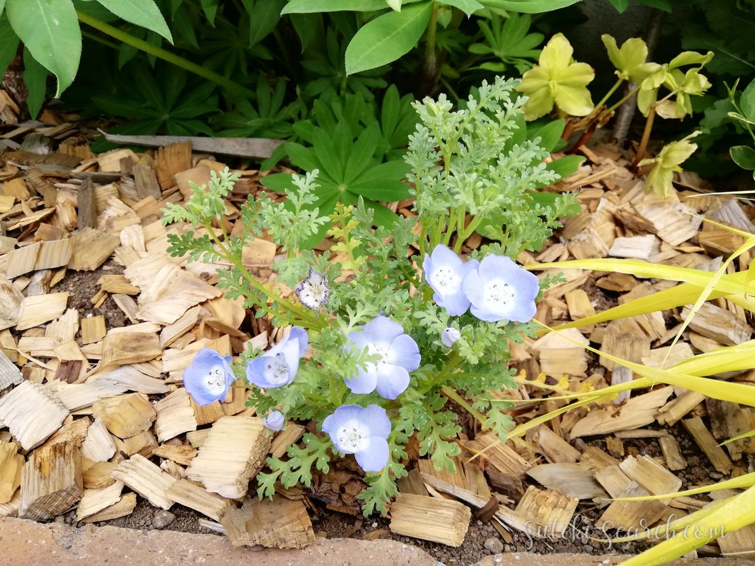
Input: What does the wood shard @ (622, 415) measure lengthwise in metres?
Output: 0.051
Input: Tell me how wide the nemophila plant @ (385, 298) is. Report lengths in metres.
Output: 0.146
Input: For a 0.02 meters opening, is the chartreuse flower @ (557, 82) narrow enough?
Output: no
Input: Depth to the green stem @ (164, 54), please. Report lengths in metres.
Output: 0.504
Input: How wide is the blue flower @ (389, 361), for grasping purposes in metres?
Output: 0.029
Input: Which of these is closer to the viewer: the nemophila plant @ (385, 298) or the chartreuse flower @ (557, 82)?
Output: nemophila plant
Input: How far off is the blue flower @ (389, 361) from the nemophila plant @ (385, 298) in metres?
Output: 0.027
